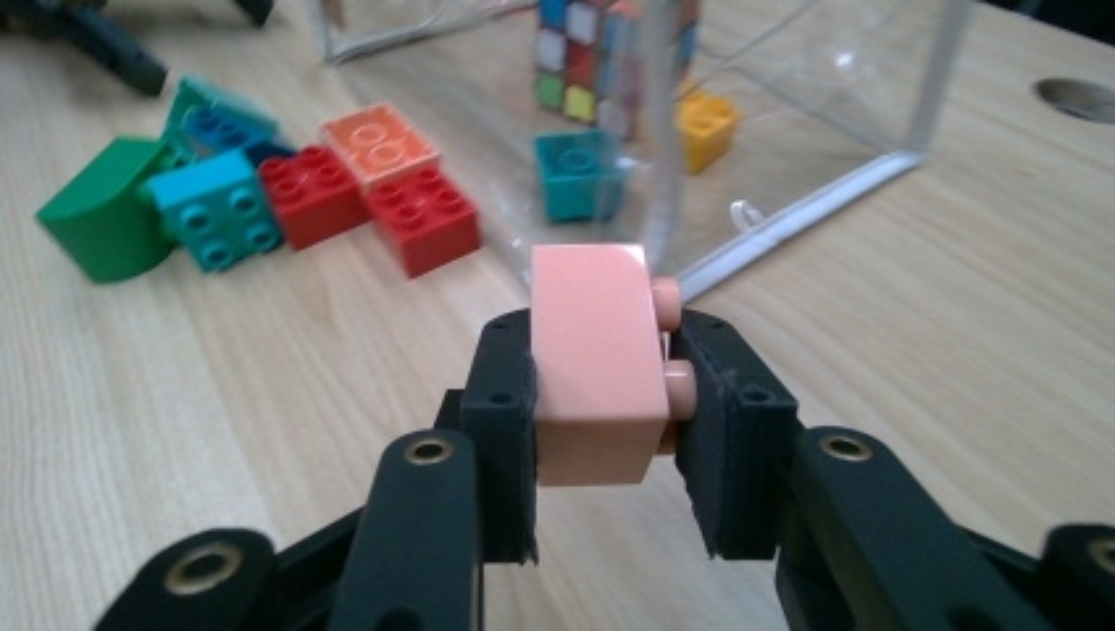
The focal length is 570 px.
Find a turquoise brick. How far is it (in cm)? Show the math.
Pixel: (206, 195)
Endpoints: (195, 163), (234, 261)
Apparent span = sqrt((234 - 195)^2 + (261 - 163)^2) = 105 px
Actual span: about 3.6 cm
Depth = focal length * actual span / apparent span = 570 * 3.6 / 105 = 19.5 cm
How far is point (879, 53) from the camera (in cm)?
34.2
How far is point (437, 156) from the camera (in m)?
0.223
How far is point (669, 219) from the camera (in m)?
0.159
